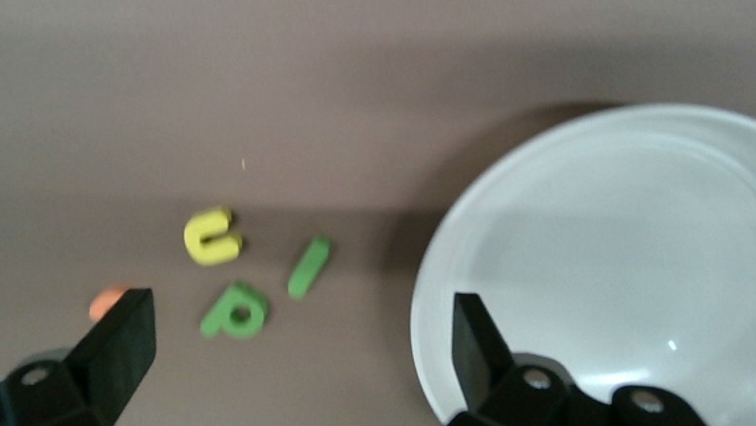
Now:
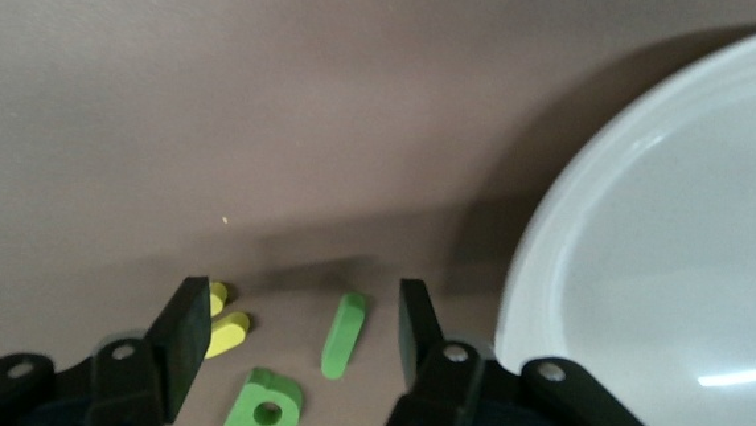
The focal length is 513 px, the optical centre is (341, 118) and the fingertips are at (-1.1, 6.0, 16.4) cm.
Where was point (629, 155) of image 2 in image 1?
[517, 183]
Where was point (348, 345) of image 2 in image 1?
[311, 275]
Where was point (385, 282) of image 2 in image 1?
[346, 233]
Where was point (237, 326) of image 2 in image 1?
[234, 242]
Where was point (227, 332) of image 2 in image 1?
[226, 246]
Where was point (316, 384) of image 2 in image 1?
[281, 300]
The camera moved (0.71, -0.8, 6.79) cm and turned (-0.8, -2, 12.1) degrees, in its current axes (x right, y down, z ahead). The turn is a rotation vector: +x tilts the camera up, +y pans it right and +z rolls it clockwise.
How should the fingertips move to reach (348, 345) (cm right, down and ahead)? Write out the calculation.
In image 1: (311, 275)
Lens distortion: small
Corrected for the turn = (311, 275) rotated by (0.8, 2, -12.1) degrees = (362, 268)
Parallax in y = 268 - 345 = -77 px
Pixels from centre = 268 - 118 = 150 px
Depth = (focal length * move down - pixels from centre * move ahead) / parallax = (513 * (-0.8) - 150 * 6.79) / (-77) = (-410.4 - 1018.5) / (-77) = -1428.9 / (-77) = 18.6 cm
Right of the camera = (x - centre x) * depth / focal length = (348 - 341) * 18.6 / 513 = 0.3 cm
Down from the camera = (y - centre y) * depth / focal length = (345 - 118) * 18.6 / 513 = 8.2 cm
From the fingertips = (right, down, depth) - fingertips = (0.3, 8.2, 18.6) - (-1.1, 6.0, 16.4) = (1.4, 2.2, 2.2) cm
Would closing now pinch that exact spot? no
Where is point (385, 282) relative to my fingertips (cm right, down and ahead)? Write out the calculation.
In image 1: (346, 233)
Lens distortion: small
Corrected for the turn = (346, 233) rotated by (0.8, 2, -12.1) degrees = (387, 220)
Parallax in y = 220 - 282 = -62 px
Pixels from centre = 220 - 118 = 102 px
Depth = (focal length * move down - pixels from centre * move ahead) / parallax = (513 * (-0.8) - 102 * 6.79) / (-62) = (-410.4 - 692.58) / (-62) = -1102.98 / (-62) = 17.8 cm
Right of the camera = (x - centre x) * depth / focal length = (385 - 341) * 17.8 / 513 = 1.5 cm
Down from the camera = (y - centre y) * depth / focal length = (282 - 118) * 17.8 / 513 = 5.7 cm
From the fingertips = (right, down, depth) - fingertips = (1.5, 5.7, 17.8) - (-1.1, 6.0, 16.4) = (2.6, -0.3, 1.4) cm
Would closing now pinch that exact spot? maybe
